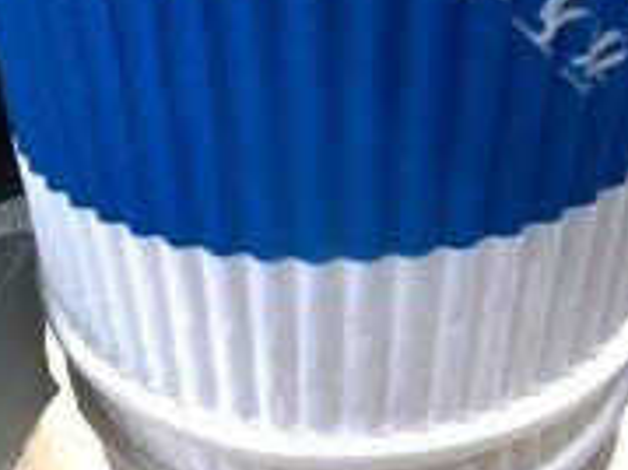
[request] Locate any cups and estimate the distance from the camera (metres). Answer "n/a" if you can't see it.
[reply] (356, 317), 0.05 m
